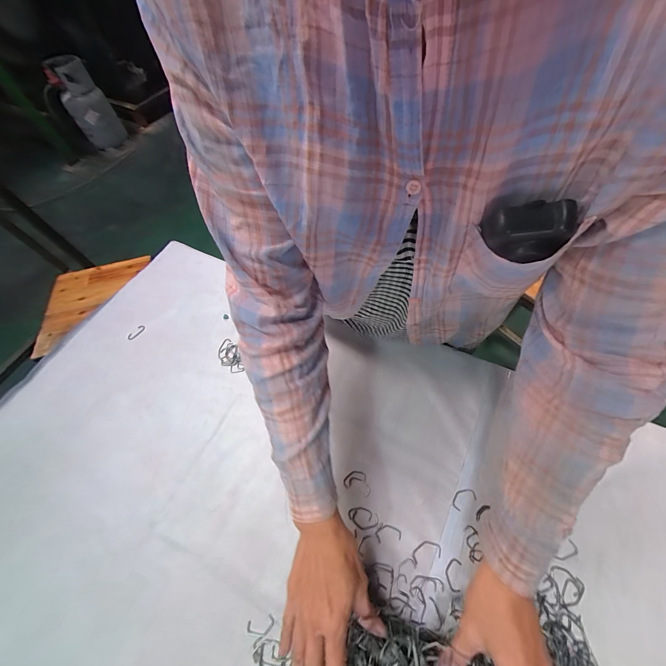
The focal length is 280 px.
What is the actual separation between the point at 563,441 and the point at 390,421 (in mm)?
253

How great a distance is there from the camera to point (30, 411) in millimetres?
484

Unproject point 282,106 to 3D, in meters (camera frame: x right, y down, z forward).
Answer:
(-0.032, -0.143, 0.179)

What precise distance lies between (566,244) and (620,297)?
0.058 meters

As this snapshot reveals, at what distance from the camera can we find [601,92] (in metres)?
0.141

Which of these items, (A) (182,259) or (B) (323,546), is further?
(A) (182,259)

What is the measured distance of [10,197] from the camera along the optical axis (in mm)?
823

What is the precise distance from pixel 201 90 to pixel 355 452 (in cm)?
44.1

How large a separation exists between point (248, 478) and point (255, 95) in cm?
45.2

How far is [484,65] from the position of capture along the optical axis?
0.153 m

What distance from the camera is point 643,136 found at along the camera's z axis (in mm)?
143

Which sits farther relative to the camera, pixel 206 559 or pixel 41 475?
pixel 41 475

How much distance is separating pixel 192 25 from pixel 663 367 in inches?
14.61

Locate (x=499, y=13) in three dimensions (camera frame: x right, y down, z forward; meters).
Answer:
(0.080, -0.154, 0.136)

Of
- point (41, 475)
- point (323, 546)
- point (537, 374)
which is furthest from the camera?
point (41, 475)

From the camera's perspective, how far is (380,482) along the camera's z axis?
0.415m

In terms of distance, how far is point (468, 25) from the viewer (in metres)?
0.140

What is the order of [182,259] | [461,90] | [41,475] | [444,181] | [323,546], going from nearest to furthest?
[461,90]
[444,181]
[323,546]
[41,475]
[182,259]

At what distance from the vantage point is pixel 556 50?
13.7 cm

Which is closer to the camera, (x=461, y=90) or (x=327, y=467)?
(x=461, y=90)

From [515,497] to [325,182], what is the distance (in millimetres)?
308

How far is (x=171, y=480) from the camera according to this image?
42.6 centimetres

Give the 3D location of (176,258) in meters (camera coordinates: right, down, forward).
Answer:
(-0.375, -0.179, 0.677)
